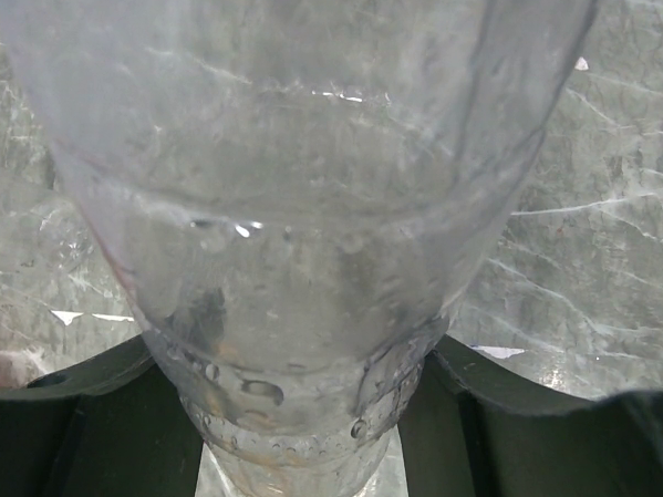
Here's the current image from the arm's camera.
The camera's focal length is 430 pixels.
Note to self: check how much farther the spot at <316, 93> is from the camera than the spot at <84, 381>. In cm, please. 23.6
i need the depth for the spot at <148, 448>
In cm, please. 8.8
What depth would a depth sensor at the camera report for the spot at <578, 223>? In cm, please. 24.9
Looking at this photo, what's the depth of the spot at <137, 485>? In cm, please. 8.3
